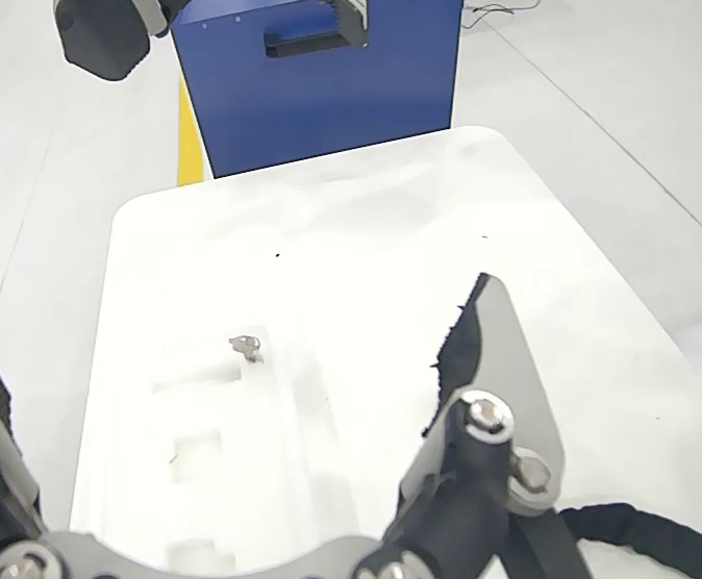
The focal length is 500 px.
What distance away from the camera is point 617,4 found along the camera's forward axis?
2.333 m

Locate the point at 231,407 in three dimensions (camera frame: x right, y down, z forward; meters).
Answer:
(-0.113, 0.116, 0.483)

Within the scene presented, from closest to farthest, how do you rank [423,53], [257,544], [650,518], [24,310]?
[257,544] < [650,518] < [423,53] < [24,310]

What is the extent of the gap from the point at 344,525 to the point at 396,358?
17.4 cm

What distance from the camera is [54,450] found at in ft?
3.549

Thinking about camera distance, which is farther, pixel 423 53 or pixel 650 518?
pixel 423 53

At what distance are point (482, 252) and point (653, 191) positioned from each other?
1.210 m

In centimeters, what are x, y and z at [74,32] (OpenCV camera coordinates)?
(-12.8, -12.3, 20.6)

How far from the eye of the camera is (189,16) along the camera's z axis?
2.256ft

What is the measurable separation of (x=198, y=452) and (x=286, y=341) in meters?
0.163

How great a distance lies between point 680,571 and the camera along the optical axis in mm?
429

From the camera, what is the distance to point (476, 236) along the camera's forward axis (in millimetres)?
662

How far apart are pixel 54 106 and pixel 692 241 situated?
2486 millimetres

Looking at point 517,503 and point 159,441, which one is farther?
point 159,441

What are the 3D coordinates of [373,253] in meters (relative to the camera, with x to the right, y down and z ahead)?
(0.027, -0.045, 0.649)

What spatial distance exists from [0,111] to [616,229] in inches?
104.11

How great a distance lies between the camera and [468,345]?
115 millimetres

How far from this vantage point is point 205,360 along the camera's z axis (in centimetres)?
51.6

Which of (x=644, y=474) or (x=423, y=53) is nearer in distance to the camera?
(x=644, y=474)

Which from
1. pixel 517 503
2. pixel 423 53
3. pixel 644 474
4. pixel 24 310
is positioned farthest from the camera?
pixel 24 310

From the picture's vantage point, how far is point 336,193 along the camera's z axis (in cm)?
72.5

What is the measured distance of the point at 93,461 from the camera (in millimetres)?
432

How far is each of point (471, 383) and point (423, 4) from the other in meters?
0.720
